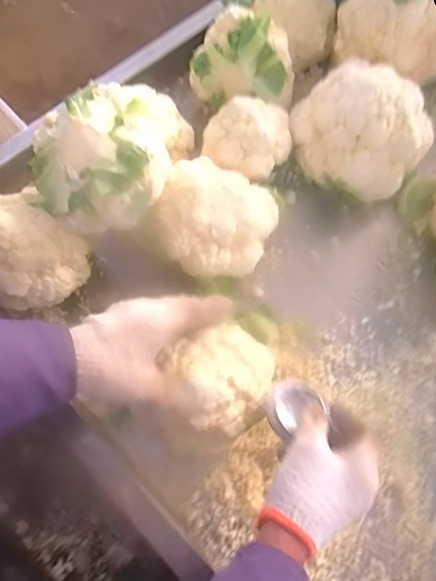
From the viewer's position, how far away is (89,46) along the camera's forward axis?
1.33 m

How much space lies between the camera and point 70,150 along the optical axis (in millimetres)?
453

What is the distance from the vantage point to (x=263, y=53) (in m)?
0.59

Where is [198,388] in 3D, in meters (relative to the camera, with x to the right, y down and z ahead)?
(-0.019, 0.096, 0.423)

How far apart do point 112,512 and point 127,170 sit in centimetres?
64.8

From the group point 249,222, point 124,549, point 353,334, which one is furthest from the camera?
point 124,549

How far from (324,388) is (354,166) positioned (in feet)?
0.97

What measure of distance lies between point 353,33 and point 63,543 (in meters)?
0.95

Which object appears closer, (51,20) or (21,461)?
(21,461)

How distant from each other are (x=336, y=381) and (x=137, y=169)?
0.35 metres

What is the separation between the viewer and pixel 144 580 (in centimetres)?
75.0

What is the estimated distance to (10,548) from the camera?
754 millimetres

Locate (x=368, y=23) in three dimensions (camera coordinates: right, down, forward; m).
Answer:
(0.205, -0.363, 0.590)

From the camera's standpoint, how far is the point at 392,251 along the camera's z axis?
0.62m

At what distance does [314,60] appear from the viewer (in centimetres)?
70.2

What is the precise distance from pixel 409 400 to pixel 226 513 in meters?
0.27

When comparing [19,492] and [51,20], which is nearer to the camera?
[19,492]

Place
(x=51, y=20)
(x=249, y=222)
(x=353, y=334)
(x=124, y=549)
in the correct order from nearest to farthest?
(x=249, y=222)
(x=353, y=334)
(x=124, y=549)
(x=51, y=20)

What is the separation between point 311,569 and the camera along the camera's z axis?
475 mm

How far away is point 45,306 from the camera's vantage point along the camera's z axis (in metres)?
0.51

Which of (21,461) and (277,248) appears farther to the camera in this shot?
(21,461)

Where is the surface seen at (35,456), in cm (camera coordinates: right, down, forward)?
(-34.3, 31.4, 81.2)

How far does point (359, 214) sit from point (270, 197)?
6.91 inches
